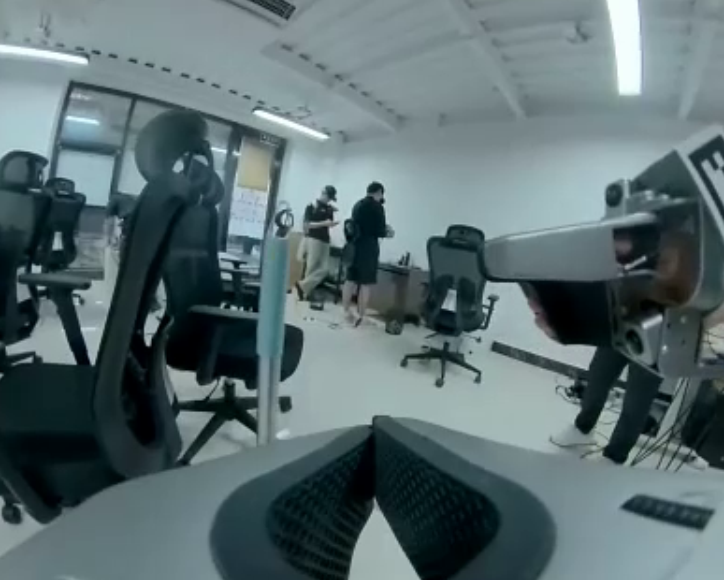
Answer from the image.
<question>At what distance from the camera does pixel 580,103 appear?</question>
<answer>About 2.25 meters.</answer>
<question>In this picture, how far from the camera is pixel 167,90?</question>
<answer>About 2.99 meters.</answer>
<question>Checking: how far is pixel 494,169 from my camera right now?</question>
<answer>About 2.98 meters.</answer>
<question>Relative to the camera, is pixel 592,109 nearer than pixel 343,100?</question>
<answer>Yes.</answer>
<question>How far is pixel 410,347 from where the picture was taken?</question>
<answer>About 2.81 meters.</answer>
